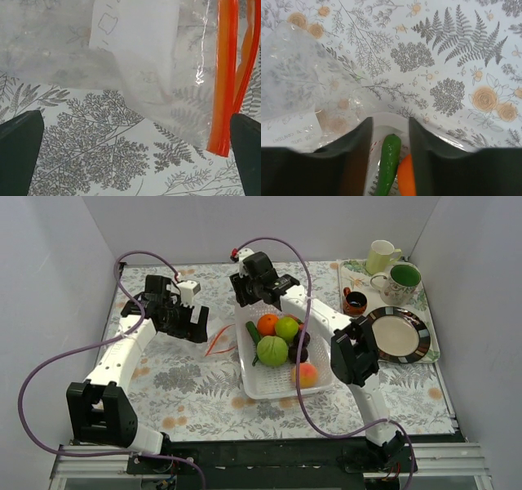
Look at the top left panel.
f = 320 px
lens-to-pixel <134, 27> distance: 0.172 meters
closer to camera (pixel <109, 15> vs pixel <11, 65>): pixel <109, 15>
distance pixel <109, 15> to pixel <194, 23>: 0.134 meters
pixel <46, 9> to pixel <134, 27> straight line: 0.122 meters
